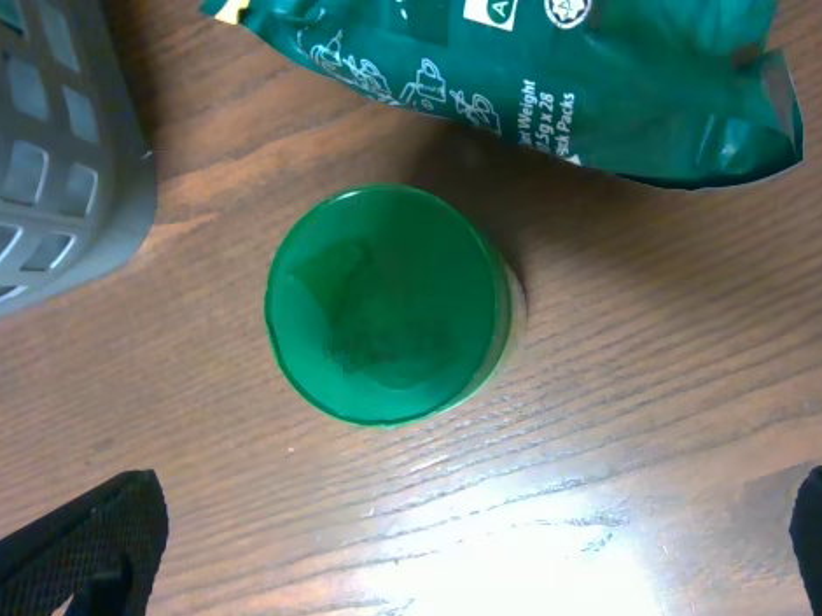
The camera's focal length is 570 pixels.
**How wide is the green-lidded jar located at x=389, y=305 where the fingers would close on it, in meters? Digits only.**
0.066

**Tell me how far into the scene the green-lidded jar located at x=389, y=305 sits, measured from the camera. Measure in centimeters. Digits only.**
15.0

